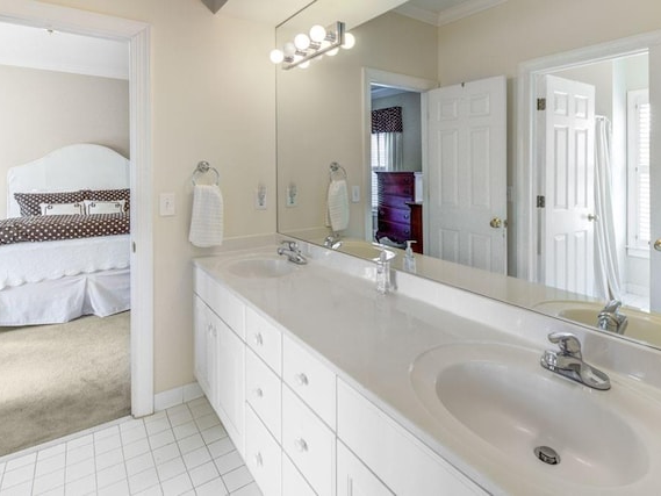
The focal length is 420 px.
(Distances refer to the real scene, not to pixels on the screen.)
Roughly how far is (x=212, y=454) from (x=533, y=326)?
158 centimetres

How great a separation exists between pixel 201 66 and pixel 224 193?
0.69 meters

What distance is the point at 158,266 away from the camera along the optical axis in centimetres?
227

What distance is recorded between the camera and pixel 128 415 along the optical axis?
230cm

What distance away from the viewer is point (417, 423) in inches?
31.0

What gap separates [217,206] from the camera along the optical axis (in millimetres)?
2316

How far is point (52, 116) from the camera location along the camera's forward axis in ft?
17.1

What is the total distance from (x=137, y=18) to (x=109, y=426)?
6.85ft

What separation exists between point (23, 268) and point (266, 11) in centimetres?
294

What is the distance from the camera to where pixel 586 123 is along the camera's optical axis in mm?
1116

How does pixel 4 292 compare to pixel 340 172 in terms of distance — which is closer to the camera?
pixel 340 172

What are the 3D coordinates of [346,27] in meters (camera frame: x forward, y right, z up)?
(2.07, 0.08, 1.10)

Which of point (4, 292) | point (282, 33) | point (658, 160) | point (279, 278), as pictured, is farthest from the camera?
point (4, 292)

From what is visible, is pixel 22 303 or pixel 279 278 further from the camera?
pixel 22 303

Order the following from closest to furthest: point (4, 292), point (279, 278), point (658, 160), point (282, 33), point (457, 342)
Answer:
point (658, 160), point (457, 342), point (279, 278), point (282, 33), point (4, 292)

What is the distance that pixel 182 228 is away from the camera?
2.32 m

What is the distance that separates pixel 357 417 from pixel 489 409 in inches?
13.2

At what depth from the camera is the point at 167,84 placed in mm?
2191

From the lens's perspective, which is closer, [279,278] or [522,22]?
[522,22]

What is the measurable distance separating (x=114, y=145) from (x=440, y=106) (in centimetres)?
526

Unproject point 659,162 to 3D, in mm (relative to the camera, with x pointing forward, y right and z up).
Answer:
(947, 761, 199)

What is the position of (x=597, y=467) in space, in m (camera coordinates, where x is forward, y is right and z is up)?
(0.83, 0.54, -0.45)

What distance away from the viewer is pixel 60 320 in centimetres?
367
